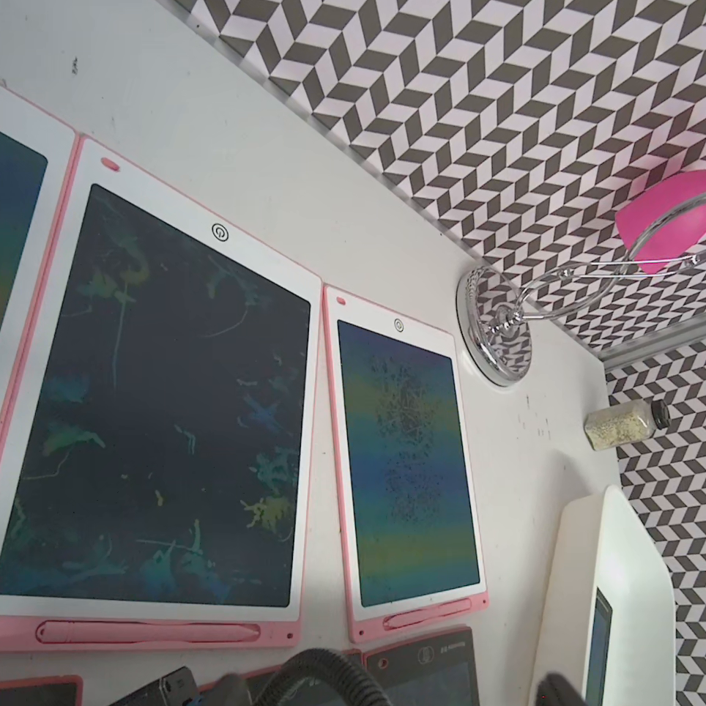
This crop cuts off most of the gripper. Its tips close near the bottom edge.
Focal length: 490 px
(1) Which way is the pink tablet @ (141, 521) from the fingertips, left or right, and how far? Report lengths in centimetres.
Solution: left 13.3 cm
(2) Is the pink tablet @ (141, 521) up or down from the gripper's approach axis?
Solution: down
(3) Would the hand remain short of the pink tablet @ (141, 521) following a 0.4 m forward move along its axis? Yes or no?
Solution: no
